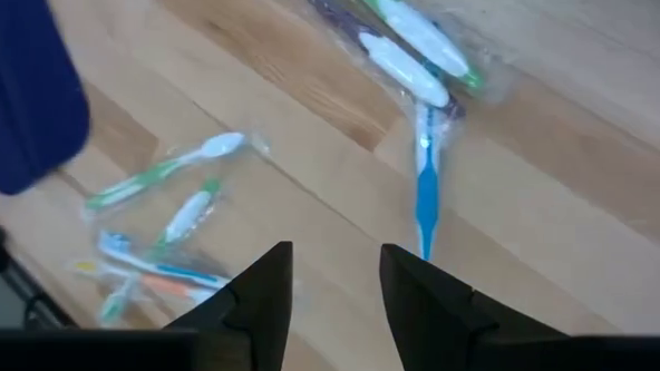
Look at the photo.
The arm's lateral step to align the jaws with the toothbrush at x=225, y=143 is 2.6 in to the left.
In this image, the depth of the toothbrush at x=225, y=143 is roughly 10.2 in.
